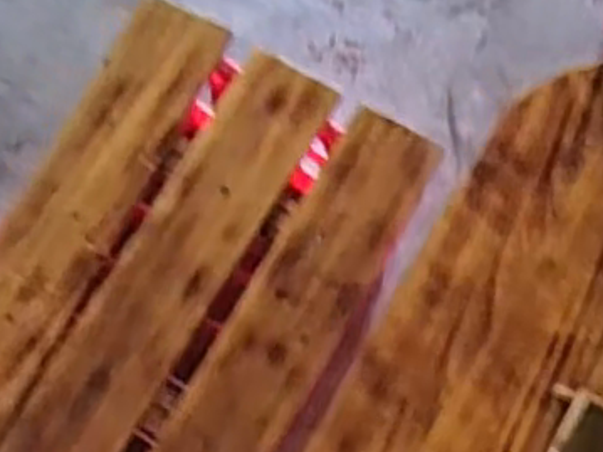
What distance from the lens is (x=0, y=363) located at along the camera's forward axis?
0.835m

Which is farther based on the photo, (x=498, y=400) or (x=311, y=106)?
(x=311, y=106)

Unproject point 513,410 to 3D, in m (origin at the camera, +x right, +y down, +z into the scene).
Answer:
(0.151, 0.132, 0.749)

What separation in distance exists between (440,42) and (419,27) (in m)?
0.031

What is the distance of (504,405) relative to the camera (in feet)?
2.457

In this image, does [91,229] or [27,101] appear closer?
[91,229]

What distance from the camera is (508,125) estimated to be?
81.3 cm

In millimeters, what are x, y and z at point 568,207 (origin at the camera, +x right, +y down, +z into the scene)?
(200, -14, 792)

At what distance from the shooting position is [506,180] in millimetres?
798

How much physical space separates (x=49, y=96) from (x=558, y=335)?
0.707 m

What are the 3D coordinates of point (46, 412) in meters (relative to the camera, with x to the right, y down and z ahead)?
(-0.204, 0.149, 0.833)

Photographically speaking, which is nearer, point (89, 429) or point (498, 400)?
point (498, 400)

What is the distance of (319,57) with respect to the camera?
1209 millimetres

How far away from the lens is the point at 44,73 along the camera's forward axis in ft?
4.035

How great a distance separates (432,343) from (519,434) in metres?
0.088

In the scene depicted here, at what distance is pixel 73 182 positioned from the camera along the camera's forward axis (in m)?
0.864

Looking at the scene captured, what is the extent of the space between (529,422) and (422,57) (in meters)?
0.578

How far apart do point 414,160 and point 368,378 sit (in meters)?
0.223

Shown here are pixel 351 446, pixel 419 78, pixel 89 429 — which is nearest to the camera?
pixel 351 446

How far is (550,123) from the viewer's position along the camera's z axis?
81.0 cm

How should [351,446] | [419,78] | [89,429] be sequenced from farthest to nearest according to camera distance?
1. [419,78]
2. [89,429]
3. [351,446]

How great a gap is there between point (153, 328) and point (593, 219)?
14.00 inches

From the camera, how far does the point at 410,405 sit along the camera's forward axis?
74.8 cm
